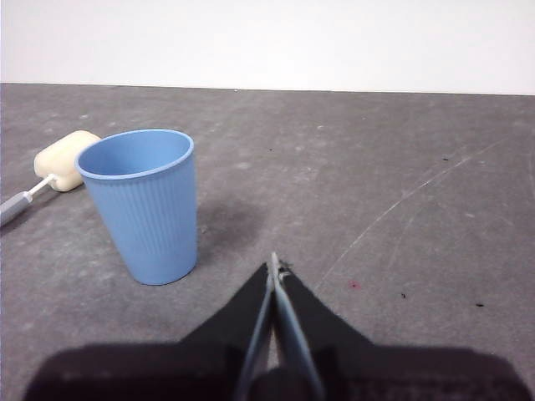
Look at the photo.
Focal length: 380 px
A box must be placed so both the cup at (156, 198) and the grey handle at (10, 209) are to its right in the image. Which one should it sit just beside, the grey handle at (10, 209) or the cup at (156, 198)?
The grey handle.

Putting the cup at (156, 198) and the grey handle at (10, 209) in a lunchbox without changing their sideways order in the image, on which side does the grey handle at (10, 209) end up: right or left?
Left.

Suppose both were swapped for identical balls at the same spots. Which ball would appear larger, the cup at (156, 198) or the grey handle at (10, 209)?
The cup.

